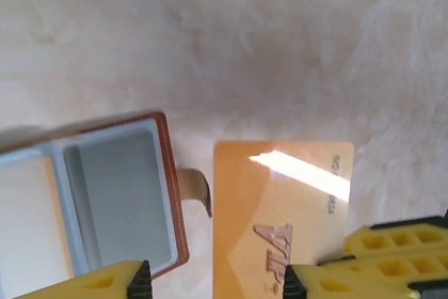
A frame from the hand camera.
**Say whether the gold card at [282, 227] is left of the gripper.**
nope

**What's the remaining forward stroke to the gold card at [282, 227]? I need it in mm.**
approximately 65 mm

